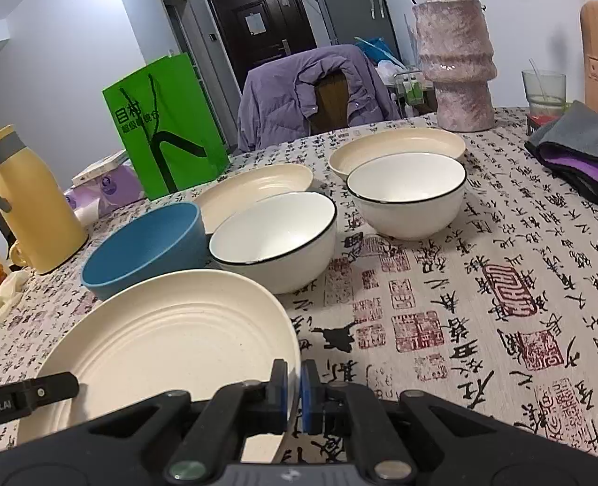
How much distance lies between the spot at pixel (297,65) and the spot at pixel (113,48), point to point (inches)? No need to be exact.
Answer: Around 85 in.
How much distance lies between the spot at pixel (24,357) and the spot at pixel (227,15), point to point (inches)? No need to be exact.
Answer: Around 197 in.
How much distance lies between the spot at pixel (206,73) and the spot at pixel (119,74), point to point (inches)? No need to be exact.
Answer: Around 59 in.
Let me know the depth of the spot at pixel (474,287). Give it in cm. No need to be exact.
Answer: Roughly 25 cm from the viewpoint.
